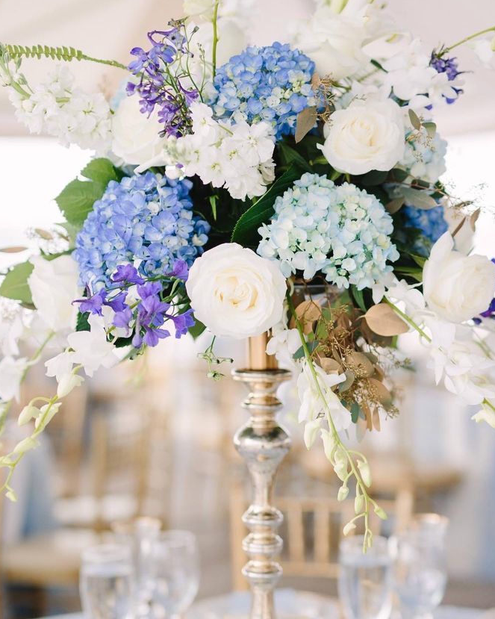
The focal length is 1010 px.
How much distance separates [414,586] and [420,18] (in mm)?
2489

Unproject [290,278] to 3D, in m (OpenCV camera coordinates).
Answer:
(0.05, -0.03, 1.12)

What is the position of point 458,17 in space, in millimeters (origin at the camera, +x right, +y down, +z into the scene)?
(758, -1049, 3670)

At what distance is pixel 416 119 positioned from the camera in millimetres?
1102

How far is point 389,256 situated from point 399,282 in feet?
0.20

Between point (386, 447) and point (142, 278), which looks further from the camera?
point (386, 447)

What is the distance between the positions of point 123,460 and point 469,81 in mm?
3399

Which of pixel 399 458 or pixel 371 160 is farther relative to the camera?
pixel 399 458

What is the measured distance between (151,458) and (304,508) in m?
2.44

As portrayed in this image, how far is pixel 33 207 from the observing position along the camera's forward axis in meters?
9.77

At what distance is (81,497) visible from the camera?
4502 millimetres

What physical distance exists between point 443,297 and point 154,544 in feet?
2.59

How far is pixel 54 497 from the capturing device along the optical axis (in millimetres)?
4033

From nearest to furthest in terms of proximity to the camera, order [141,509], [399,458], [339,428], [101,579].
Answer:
[339,428]
[101,579]
[141,509]
[399,458]

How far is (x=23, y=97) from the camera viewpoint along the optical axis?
44.4 inches

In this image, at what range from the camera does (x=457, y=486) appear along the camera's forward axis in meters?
4.48

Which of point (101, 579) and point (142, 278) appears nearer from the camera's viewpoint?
point (142, 278)

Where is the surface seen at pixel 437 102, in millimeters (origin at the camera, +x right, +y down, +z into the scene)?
(215, -233, 1146)

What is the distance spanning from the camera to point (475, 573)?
14.5 feet

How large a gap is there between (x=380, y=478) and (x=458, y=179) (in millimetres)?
3247

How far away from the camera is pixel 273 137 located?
107cm

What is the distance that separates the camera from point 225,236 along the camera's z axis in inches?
45.3

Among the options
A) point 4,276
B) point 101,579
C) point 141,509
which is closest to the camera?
point 4,276
